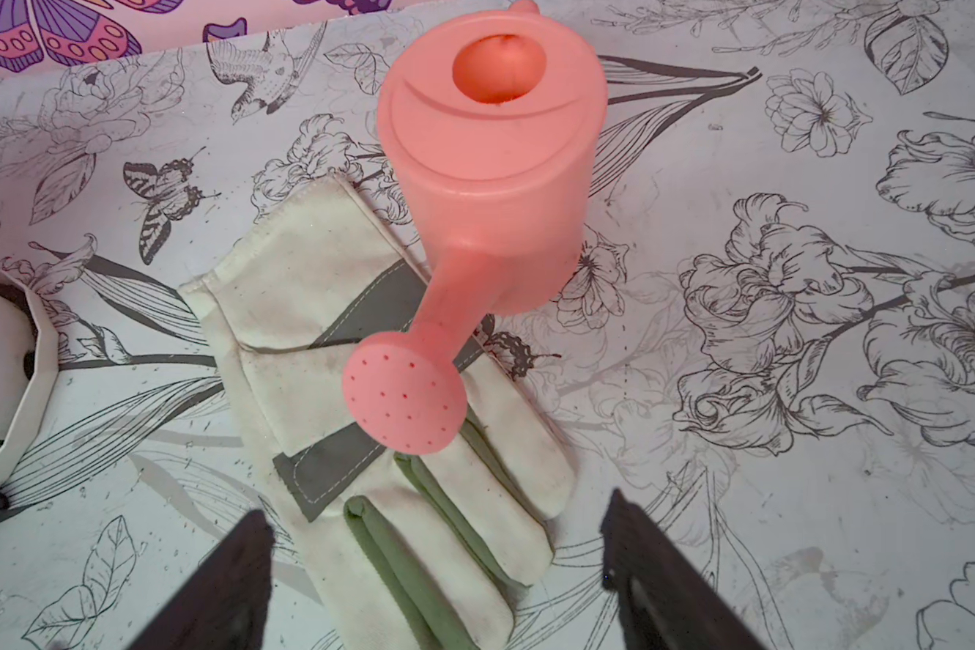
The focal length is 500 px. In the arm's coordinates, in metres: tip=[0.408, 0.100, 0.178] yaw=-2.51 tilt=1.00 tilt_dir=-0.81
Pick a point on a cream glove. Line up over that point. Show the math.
Cream glove: at (298, 385)
Going straight down, the gripper lands at: (499, 548)
Gap right in the image ≈ -0.105 m
Gap up in the image ≈ 0.075 m
Image right, in the arm's axes = (cos(yaw), sin(yaw)) = (cos(-2.51), sin(-2.51)) = (-0.807, -0.590)
Image up, in the arm's axes = (-sin(yaw), cos(yaw)) = (0.590, -0.807)
Move = gap right × image right + gap up × image up = -0.105 × (-0.807, -0.590) + 0.075 × (0.590, -0.807) = (0.129, 0.001) m
New position = tip + move = (0.408, 0.100) + (0.129, 0.001) = (0.537, 0.101) m
Distance to move = √(0.129² + 0.001²) = 0.129 m
Lined up before the move (within 0.02 m)? 0.129 ≥ 0.02, so no
